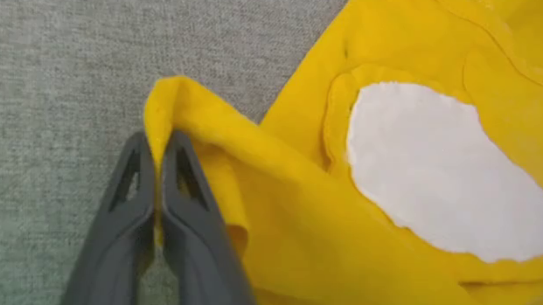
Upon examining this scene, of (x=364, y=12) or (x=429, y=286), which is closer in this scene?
(x=429, y=286)

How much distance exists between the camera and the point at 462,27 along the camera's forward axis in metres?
0.181

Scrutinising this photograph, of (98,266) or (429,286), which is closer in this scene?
(98,266)

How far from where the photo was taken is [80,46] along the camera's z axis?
106 millimetres

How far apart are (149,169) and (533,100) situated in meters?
0.175

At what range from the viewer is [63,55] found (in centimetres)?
10.3

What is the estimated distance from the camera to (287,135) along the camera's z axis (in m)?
0.131

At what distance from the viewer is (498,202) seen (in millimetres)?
159

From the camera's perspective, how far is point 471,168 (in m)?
0.161

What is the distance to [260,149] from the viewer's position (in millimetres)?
109

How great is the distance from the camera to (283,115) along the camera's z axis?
5.23 inches

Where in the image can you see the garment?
(404, 267)

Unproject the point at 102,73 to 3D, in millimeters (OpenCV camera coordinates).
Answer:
(-45, -20, 108)

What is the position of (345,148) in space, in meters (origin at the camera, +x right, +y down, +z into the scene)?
(0.021, -0.002, 0.138)

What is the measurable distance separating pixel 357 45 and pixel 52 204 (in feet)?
0.365

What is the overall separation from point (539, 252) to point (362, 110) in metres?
0.067

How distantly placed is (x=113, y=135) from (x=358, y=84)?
0.083m

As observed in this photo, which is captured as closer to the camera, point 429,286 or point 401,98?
point 429,286
